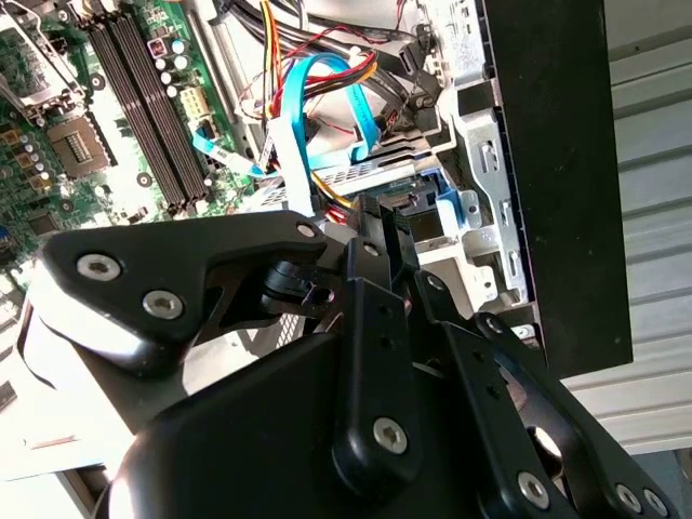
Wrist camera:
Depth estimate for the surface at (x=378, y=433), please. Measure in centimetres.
The camera is separated from the surface at (x=378, y=433) by 6.6 centimetres.

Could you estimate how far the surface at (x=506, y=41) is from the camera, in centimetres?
The surface at (x=506, y=41) is at a depth of 13.7 centimetres.

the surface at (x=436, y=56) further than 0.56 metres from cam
No

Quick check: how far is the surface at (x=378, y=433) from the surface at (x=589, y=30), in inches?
Taking depth into account, the surface at (x=378, y=433) and the surface at (x=589, y=30) are 5.5 inches apart.

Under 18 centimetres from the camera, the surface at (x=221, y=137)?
No

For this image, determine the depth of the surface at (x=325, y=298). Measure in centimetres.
Along the camera's viewing axis, the surface at (x=325, y=298) is 12.1 centimetres out.

